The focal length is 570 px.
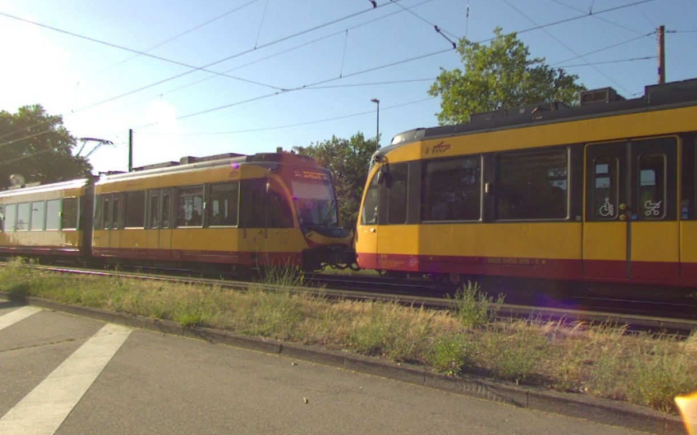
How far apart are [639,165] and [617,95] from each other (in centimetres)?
139

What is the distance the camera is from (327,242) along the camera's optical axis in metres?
15.0

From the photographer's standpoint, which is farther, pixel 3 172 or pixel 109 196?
pixel 3 172

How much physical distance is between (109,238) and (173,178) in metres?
4.75

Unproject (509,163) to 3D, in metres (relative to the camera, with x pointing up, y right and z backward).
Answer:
(1.02, 3.13, -11.10)

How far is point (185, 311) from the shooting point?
29.8 feet

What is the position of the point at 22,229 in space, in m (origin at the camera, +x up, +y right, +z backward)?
(-0.58, -15.64, -27.53)

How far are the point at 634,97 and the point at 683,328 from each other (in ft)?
12.9

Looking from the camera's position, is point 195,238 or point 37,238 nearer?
point 195,238

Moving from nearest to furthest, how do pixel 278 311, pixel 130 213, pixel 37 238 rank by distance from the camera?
pixel 278 311, pixel 130 213, pixel 37 238

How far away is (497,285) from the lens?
11355 millimetres

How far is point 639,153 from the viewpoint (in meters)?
9.55

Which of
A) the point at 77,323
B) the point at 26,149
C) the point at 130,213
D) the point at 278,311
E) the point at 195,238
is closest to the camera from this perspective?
the point at 278,311

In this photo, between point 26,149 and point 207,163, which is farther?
point 26,149

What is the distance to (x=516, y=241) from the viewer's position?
1089cm

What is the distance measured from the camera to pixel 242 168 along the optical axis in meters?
16.8

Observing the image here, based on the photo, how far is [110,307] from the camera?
1045cm

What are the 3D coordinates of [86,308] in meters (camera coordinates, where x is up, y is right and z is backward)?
(-1.62, -4.77, -10.43)

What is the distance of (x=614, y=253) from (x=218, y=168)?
1183 cm

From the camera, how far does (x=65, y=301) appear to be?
11182 millimetres

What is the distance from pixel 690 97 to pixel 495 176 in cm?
351

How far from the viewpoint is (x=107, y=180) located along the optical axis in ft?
75.1

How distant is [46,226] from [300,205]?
15.7 meters
